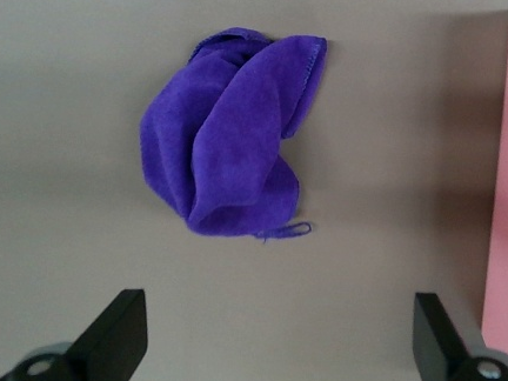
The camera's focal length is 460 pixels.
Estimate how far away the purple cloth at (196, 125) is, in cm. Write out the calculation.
Real size ≈ 9.8 cm
Endpoints: (142, 117), (280, 138)
Size in pixels = √((280 - 142)² + (138 - 117)²) = 140 px
Depth = focal length × real size / size in pixels = 460 × 9.8 / 140 = 32.2 cm
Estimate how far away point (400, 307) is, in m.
0.418
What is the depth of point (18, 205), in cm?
39.4
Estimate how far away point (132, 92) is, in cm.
36.5
